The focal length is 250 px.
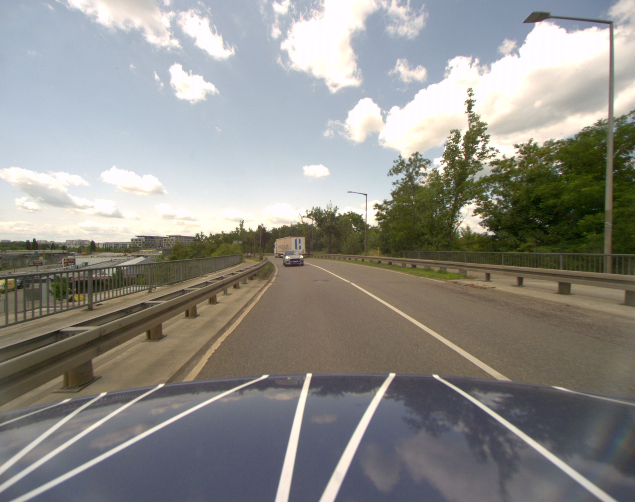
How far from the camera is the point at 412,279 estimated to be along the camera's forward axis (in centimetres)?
1209

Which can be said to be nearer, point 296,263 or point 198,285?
point 198,285

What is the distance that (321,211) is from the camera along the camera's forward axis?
1474 inches

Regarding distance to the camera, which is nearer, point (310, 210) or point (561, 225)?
point (561, 225)

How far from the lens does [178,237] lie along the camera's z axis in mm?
24533

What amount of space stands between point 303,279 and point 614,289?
1093 centimetres

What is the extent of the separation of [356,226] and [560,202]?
51.6 m

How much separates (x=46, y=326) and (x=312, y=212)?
107ft

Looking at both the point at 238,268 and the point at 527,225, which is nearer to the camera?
the point at 527,225

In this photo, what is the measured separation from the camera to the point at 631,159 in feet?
37.3

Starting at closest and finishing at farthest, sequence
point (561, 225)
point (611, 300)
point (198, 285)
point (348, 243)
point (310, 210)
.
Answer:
point (611, 300) → point (198, 285) → point (561, 225) → point (310, 210) → point (348, 243)

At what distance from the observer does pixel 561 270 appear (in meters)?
11.2

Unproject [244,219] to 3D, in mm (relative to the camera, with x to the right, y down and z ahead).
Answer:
(-20169, -8501, 66802)

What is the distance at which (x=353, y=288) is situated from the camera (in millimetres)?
10018

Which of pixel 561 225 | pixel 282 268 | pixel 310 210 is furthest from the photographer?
pixel 310 210

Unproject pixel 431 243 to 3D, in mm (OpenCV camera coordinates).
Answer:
(9526, -616, 20997)

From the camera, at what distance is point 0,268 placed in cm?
6265

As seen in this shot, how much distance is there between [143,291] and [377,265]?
15521 mm

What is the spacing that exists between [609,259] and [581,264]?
84 cm

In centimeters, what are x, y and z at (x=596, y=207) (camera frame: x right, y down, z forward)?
(1223, -192, 1125)

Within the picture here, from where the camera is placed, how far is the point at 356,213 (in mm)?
63645

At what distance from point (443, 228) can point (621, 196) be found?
794 centimetres

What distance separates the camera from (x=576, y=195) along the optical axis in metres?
10.1
